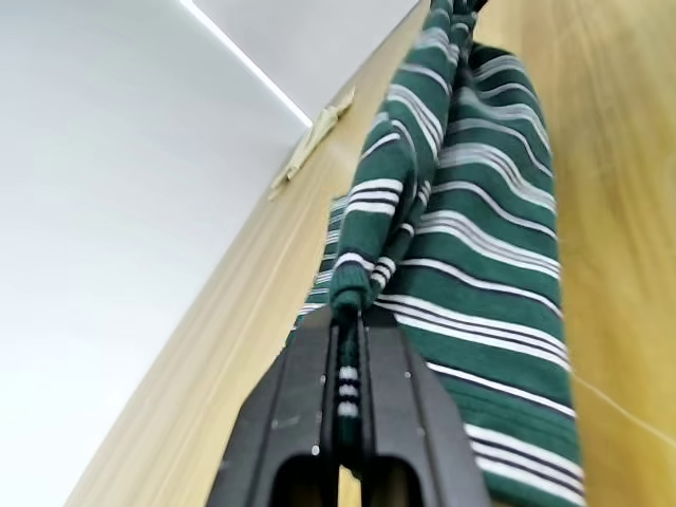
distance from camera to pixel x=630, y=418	4.2 inches
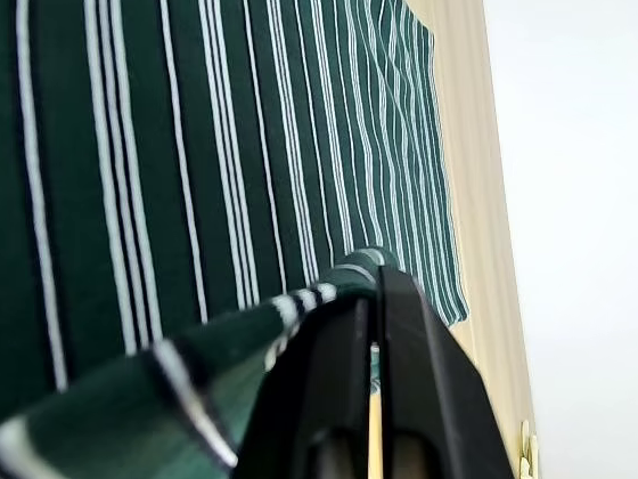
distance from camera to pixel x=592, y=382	23.1 inches
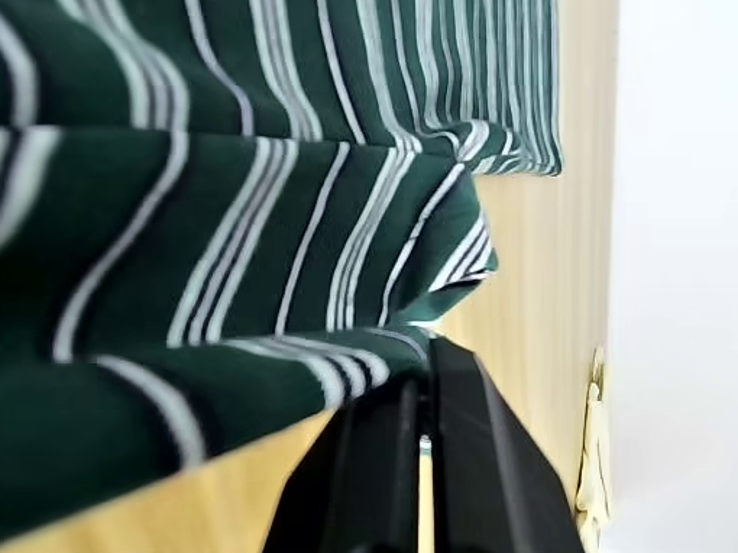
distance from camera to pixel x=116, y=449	2.9 inches
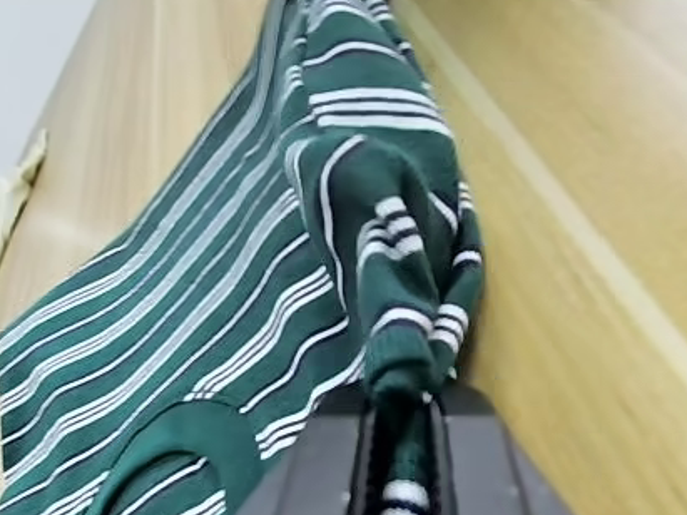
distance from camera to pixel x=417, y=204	3.9 inches
